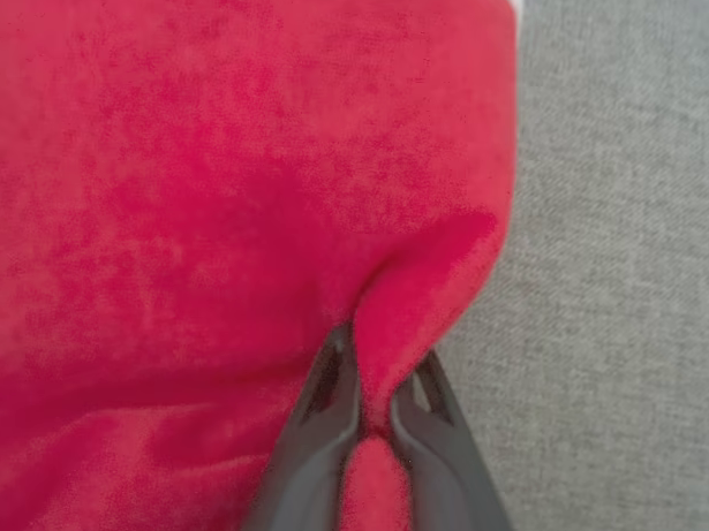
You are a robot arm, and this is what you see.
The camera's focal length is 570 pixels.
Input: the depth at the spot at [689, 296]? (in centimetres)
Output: 11.5
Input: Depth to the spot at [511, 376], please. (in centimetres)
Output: 10.9
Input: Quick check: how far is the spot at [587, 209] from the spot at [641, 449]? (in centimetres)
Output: 5.2
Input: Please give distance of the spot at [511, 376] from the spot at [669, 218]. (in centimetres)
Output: 5.1
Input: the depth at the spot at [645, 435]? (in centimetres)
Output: 10.8
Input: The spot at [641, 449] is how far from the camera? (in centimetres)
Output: 10.7
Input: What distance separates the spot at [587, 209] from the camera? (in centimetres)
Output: 11.9
